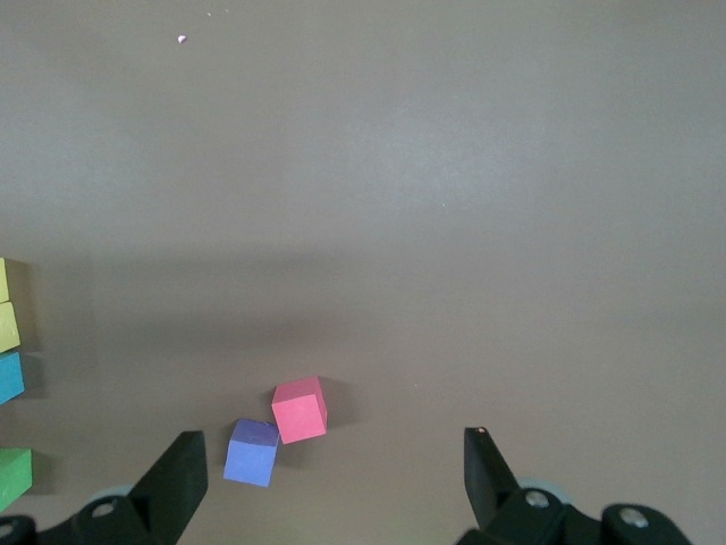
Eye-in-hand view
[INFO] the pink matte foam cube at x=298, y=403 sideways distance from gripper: Left 7.3 centimetres
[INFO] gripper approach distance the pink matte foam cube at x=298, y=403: 39.3 centimetres
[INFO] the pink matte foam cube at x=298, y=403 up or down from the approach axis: Down
